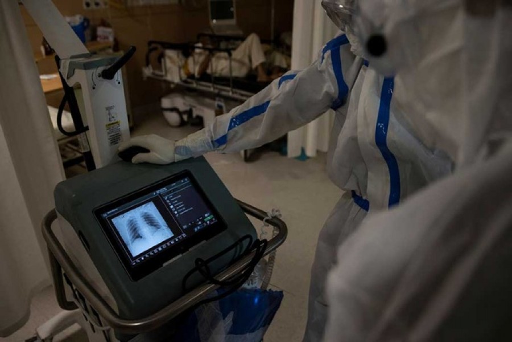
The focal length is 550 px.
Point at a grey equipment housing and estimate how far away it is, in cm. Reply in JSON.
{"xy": [105, 252], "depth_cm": 126.9}
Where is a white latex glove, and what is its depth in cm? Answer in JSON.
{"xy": [169, 147], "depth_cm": 149.9}
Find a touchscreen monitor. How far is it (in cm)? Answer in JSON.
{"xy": [159, 223], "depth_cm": 136.3}
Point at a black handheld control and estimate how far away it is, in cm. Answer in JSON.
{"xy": [132, 153], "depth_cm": 150.1}
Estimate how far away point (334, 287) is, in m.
0.847
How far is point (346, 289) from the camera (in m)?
0.842
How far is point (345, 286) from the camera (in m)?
0.841
